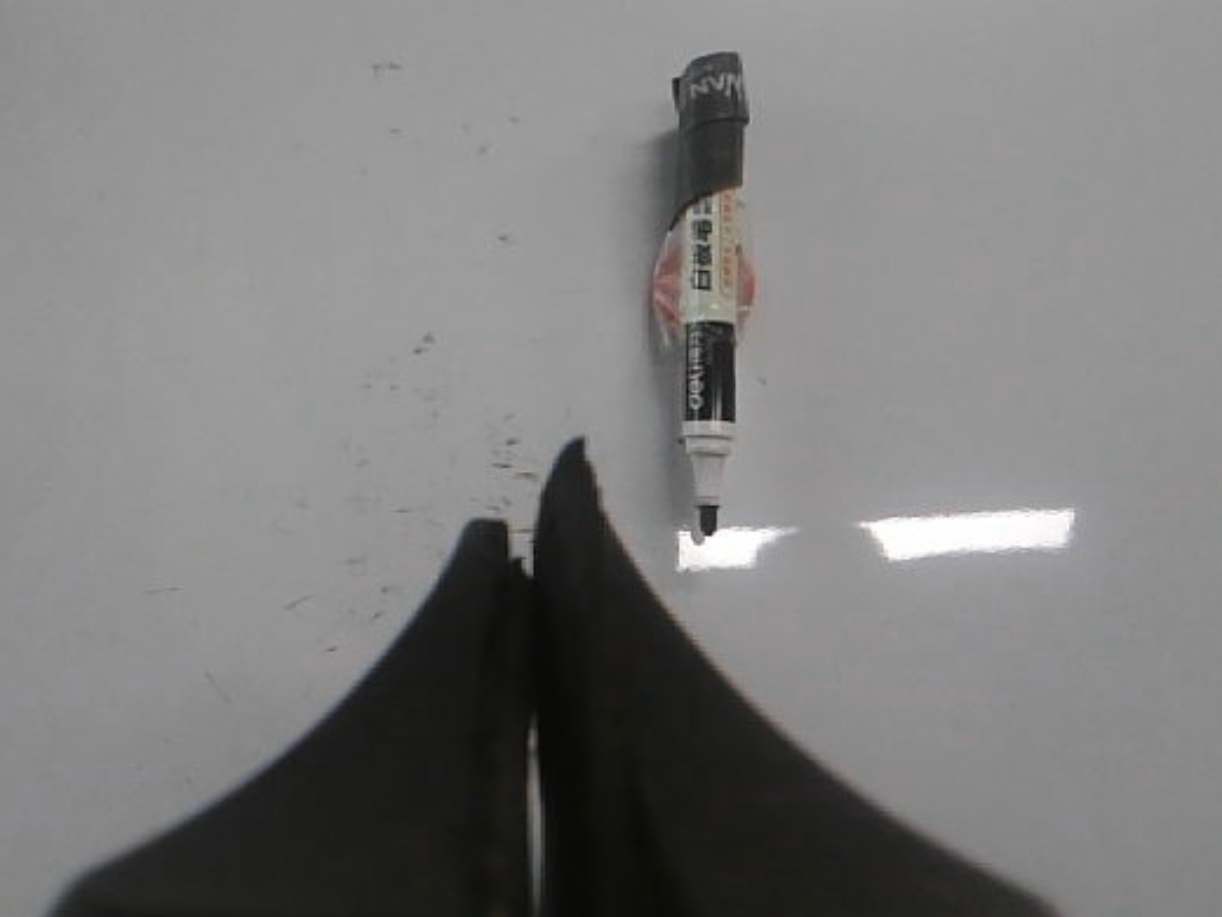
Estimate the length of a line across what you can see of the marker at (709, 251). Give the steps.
Actual span ~ 13.6 cm
Endpoints: (709, 55), (709, 534)
Apparent span = 534 - 55 = 479 px
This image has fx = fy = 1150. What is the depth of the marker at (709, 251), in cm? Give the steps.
Depth = focal length * actual span / apparent span = 1150 * 13.6 / 479 = 32.7 cm
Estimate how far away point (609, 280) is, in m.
0.348
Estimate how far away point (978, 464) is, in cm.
32.9
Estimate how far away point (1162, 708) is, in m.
0.312
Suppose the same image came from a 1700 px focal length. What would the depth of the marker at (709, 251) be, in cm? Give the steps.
Depth = focal length * actual span / apparent span = 1700 * 13.6 / 479 = 48.3 cm
